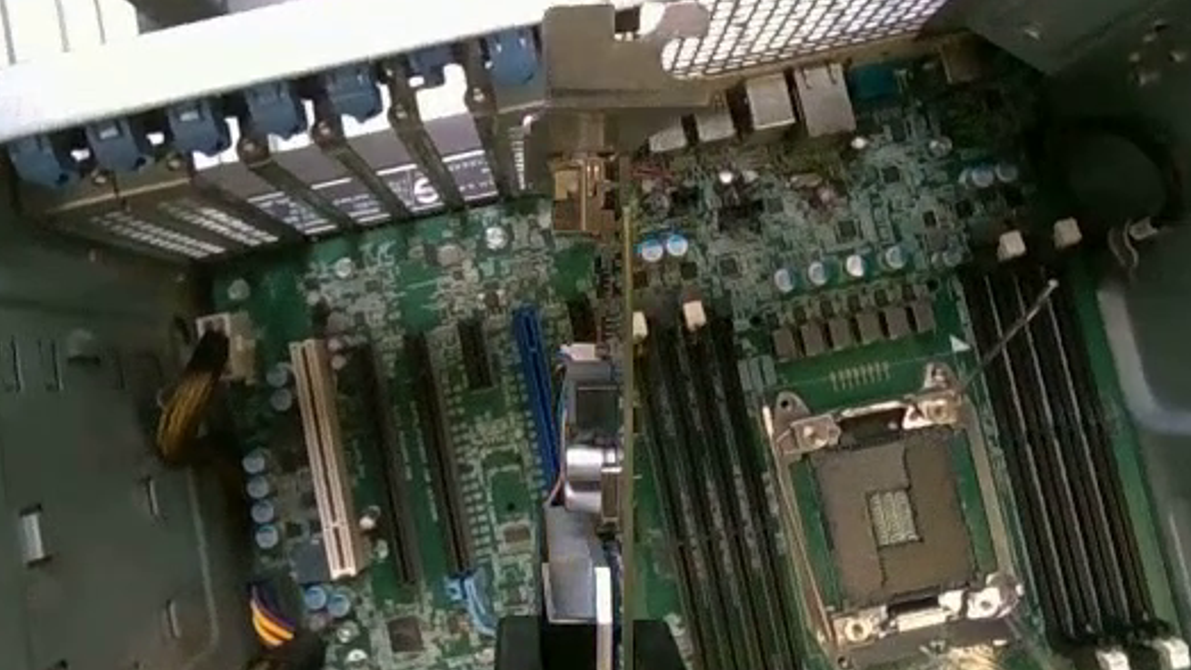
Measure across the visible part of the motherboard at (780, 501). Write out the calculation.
Real size ≈ 31.3 cm
Endpoints: (268, 609), (1131, 428)
Size in pixels = √((1131 − 268)² + (609 − 428)²) = 882 px
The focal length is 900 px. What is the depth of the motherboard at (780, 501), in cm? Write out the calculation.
Depth = focal length × real size ÷ size in pixels = 900 × 31.3 ÷ 882 = 31.9 cm
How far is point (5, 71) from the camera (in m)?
0.193
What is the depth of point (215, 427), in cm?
32.8
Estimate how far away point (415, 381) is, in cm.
33.2
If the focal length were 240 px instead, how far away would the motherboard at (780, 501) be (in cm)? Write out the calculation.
Depth = focal length × real size ÷ size in pixels = 240 × 31.3 ÷ 882 = 8.5 cm
